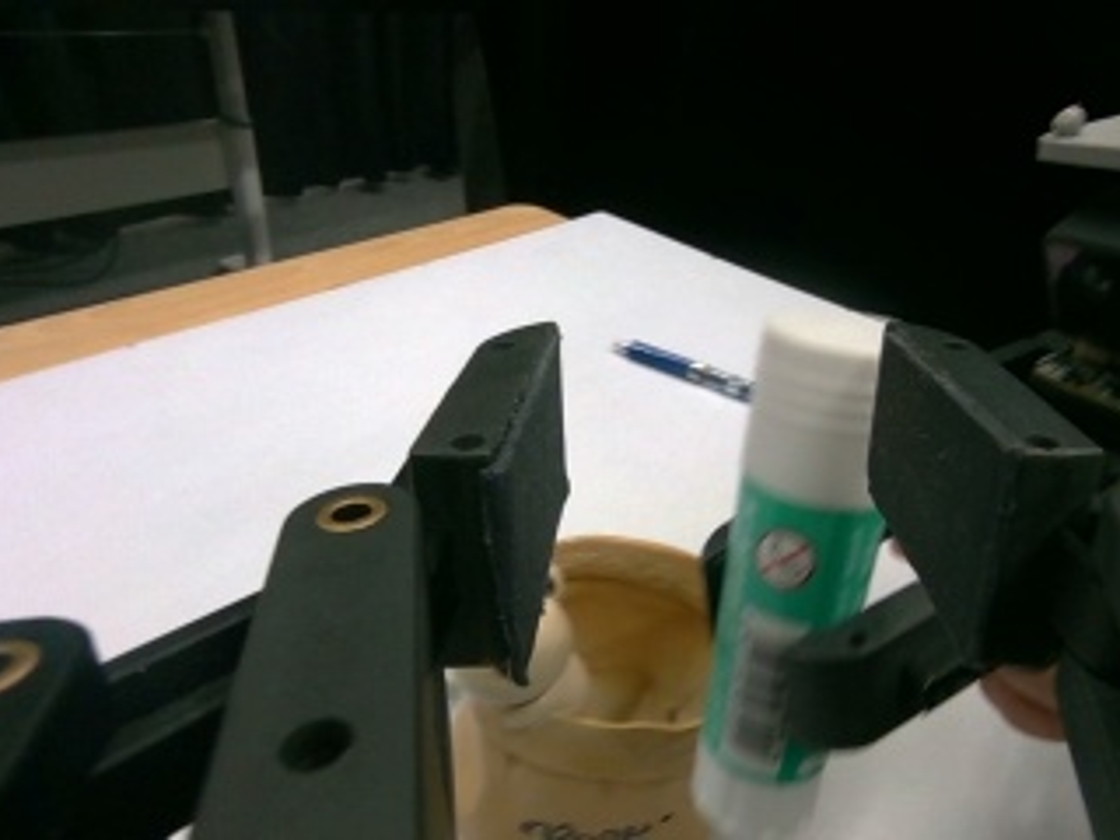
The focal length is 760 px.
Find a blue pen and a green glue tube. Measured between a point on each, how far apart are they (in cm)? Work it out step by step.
Blue pen: pixel (645, 355), depth ≈ 47.4 cm
Green glue tube: pixel (806, 526), depth ≈ 12.7 cm
Gap across the image ≈ 6.9 cm
Depth gap = 47.4 - 12.7 = 34.7 cm
Total distance = sqrt(gap across the image^2 + depth gap^2) = sqrt(6.9^2 + 34.7^2) = 35.4 cm
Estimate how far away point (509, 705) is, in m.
0.175
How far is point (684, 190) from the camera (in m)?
1.197
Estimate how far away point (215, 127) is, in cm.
165.1
